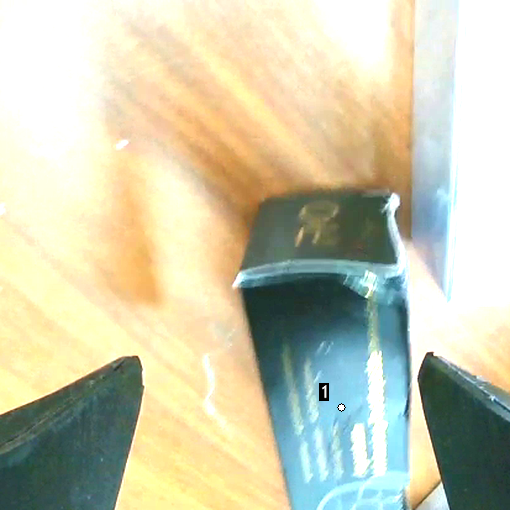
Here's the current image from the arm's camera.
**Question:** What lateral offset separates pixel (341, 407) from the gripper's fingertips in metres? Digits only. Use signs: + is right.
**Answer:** 0.017

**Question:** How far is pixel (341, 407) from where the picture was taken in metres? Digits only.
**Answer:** 0.136

